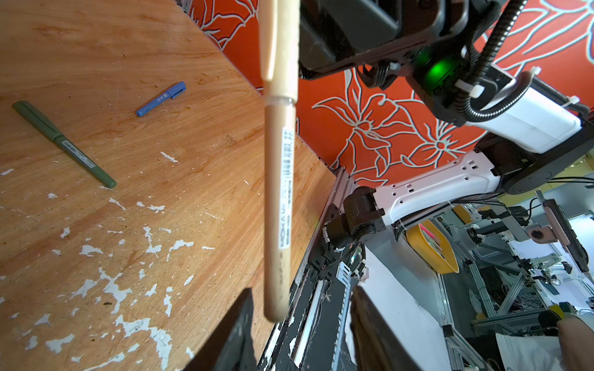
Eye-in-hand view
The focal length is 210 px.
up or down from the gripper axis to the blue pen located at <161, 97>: up
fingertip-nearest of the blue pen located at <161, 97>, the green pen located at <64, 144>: green pen
